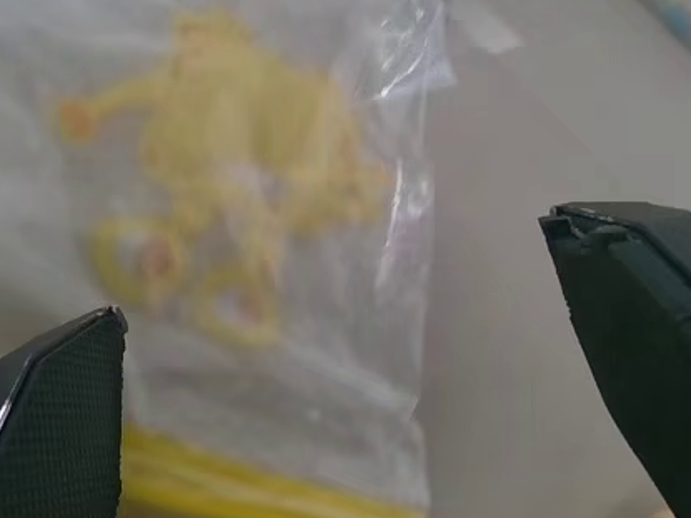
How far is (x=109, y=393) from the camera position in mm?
95

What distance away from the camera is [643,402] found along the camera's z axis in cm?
8.0

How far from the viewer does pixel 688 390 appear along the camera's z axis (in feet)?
0.23

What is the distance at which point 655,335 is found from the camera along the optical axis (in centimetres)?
7.4

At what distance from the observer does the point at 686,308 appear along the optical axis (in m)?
0.07

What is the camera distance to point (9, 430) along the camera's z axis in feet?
0.22

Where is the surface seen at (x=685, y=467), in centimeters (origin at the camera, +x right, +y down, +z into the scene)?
(3.6, 2.2, 7.5)

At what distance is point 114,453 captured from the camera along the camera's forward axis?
0.307 feet

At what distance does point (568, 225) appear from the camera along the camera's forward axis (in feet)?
0.32

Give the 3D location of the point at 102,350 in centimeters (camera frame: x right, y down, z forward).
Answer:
(-3.7, 1.4, 9.6)

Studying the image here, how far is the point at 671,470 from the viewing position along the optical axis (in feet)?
0.26

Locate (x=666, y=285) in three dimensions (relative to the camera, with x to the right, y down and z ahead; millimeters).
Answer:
(34, 3, 74)
